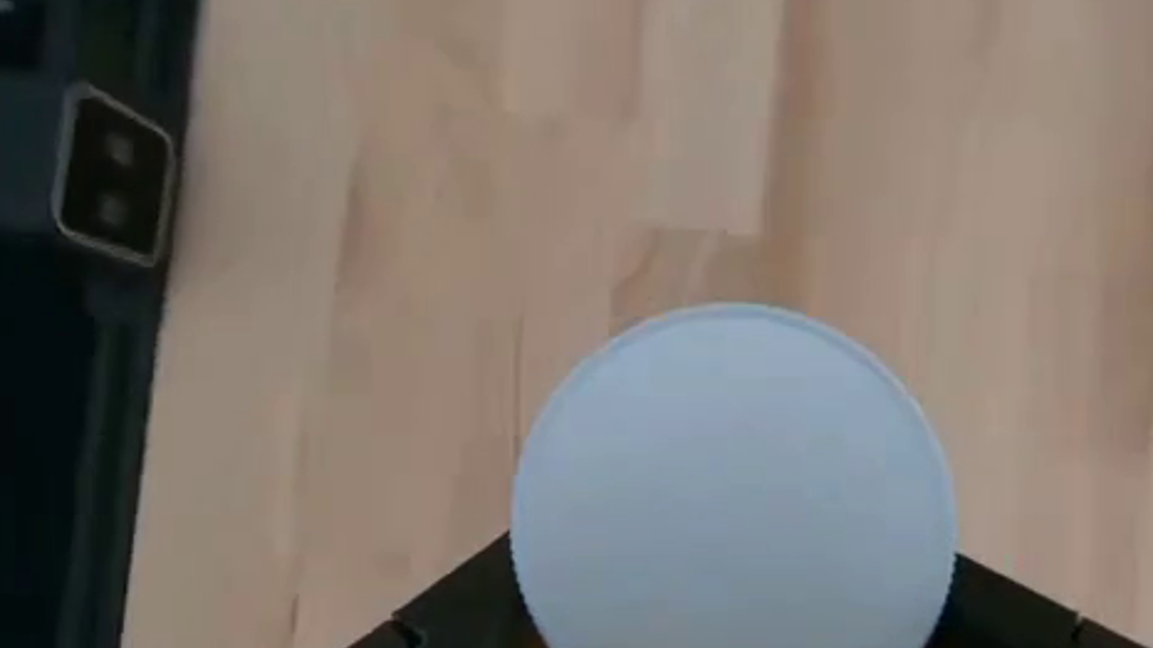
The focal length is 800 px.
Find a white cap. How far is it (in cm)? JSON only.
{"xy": [733, 520], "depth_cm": 8.1}
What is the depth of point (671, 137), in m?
0.270
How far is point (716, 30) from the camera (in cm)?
27.1
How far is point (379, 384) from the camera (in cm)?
26.8
